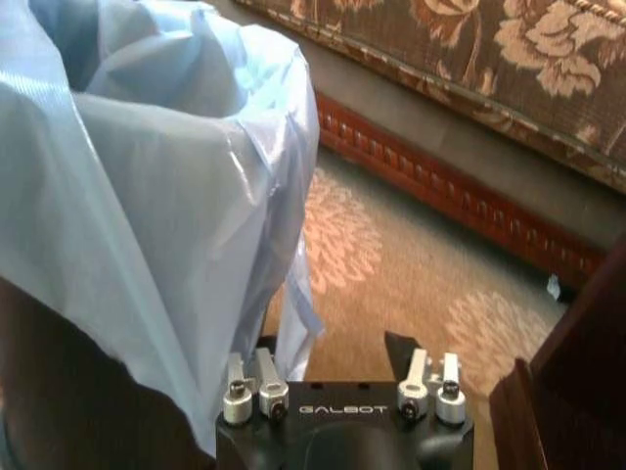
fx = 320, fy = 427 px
Input: The point at <342, 27> vs the point at <554, 442>: is the first one farther from the camera?
A) Yes
B) No
Output: A)
Input: Which is the far one, the point at <507, 385> or the point at <427, 121>?
A) the point at <427, 121>
B) the point at <507, 385>
Output: A)
Input: farther from camera: the point at <403, 156> than the point at <387, 402>?
A) No
B) Yes
Output: B)
